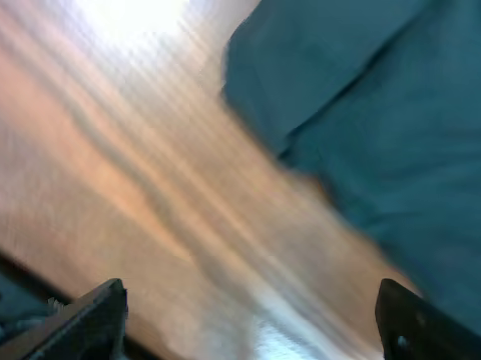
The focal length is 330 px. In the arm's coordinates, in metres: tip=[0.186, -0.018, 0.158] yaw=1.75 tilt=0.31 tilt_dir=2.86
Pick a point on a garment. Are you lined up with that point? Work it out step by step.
Garment: at (404, 95)
Where the gripper would land: (222, 185)
Error right in the image ≈ 0.150 m
Error up in the image ≈ 0.073 m
Image right, in the arm's axes = (cos(yaw), sin(yaw)) = (cos(1.75), sin(1.75)) = (-0.178, 0.984)
Image up, in the arm's axes = (-sin(yaw), cos(yaw)) = (-0.984, -0.178)
Move = error right × image right + error up × image up = 0.150 × (-0.178, 0.984) + 0.073 × (-0.984, -0.178) = (-0.099, 0.135) m
New position = tip + move = (0.186, -0.018) + (-0.099, 0.135) = (0.087, 0.117) m
Length of the move = √((-0.099)² + 0.135²) = 0.167 m
Lined up (within 0.02 m)? 0.167 ≥ 0.02, so no
